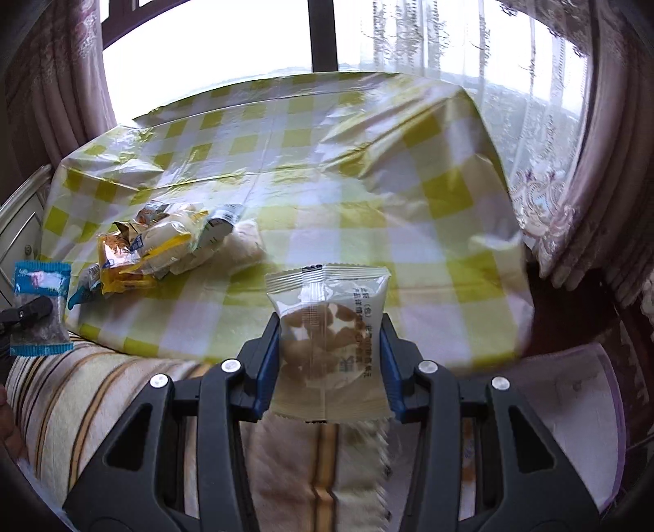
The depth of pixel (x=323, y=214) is 31.5 centimeters.
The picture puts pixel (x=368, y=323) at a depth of 10.5 centimeters.
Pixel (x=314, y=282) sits 11.6 centimeters from the camera.
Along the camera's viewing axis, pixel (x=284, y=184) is 37.5 centimeters out.
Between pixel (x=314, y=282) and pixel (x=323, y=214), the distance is 20.9 centimeters.
